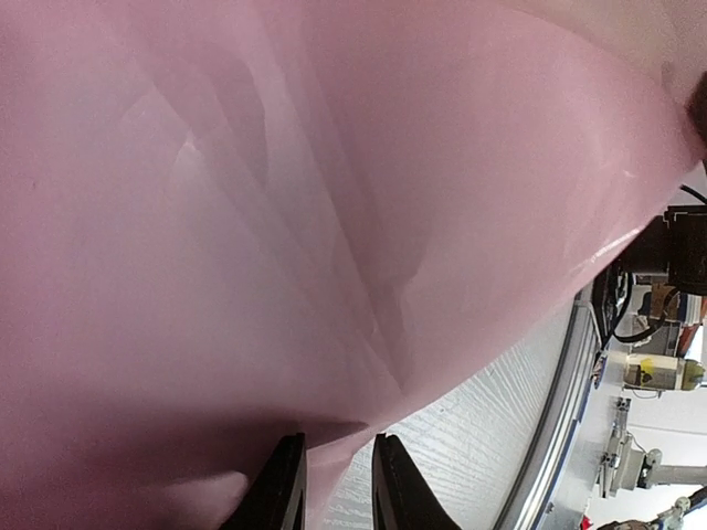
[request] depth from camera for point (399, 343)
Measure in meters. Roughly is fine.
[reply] 0.13 m
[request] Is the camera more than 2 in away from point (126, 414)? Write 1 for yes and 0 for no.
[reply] 1
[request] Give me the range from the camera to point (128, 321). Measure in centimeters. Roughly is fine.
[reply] 7 cm
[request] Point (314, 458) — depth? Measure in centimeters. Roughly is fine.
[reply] 10 cm
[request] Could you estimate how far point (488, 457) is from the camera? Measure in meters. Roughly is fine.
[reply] 0.18 m
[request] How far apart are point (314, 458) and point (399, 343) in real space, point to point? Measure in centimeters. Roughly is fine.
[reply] 5 cm
